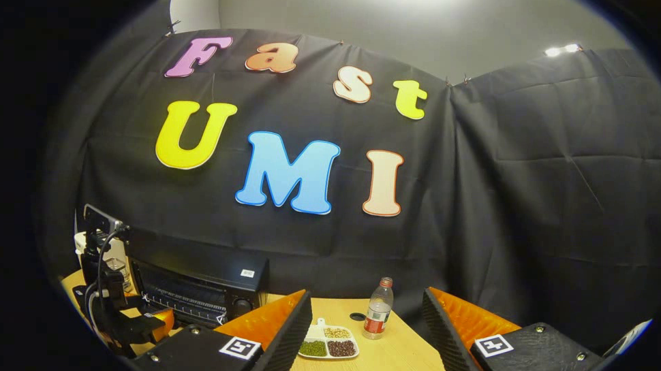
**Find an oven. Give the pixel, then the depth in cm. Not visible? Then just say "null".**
<200, 285>, 32.4 cm

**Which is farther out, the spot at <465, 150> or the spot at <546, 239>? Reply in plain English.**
It would be the spot at <465, 150>.

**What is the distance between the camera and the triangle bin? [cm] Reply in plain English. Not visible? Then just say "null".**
null

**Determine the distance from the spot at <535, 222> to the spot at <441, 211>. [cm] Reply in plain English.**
I'd say 48.5 cm.

